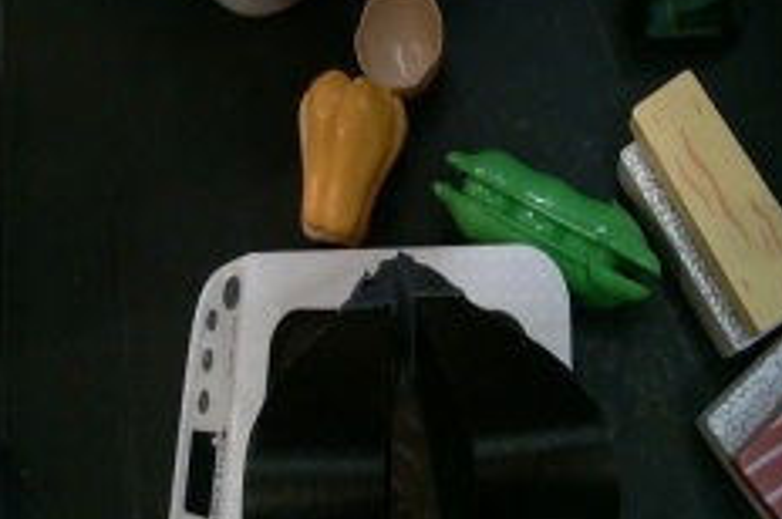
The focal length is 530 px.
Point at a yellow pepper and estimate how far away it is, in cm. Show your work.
Pixel: (352, 129)
Edges: (305, 158), (396, 158)
Apparent size = 396 - 305 = 91 px
Real size ≈ 4.1 cm
Depth = focal length × real size / apparent size = 530 × 4.1 / 91 = 23.9 cm
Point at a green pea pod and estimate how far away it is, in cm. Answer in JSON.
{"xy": [605, 261], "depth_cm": 20.4}
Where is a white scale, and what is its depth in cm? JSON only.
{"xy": [241, 308], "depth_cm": 24.7}
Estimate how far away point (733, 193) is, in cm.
19.0
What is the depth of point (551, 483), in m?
0.071
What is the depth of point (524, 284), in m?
0.202
